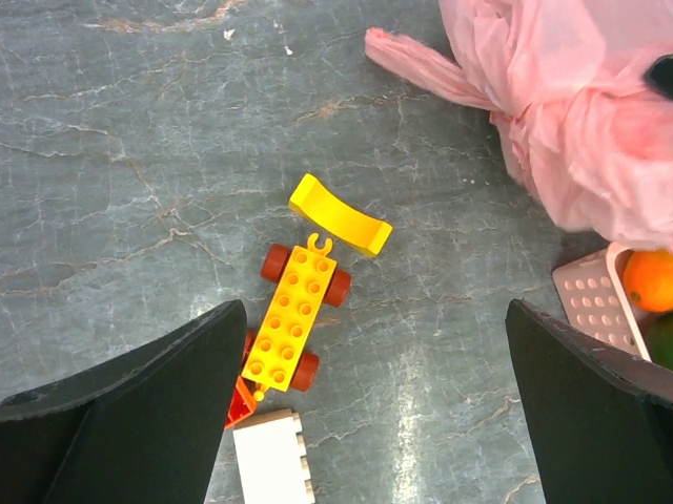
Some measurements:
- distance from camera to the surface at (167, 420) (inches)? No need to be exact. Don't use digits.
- Four inches
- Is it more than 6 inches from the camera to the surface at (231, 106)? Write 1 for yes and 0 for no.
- 1
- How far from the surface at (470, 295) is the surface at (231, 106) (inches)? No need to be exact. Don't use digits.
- Nine inches
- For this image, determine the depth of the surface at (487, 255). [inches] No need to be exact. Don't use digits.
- Fifteen inches
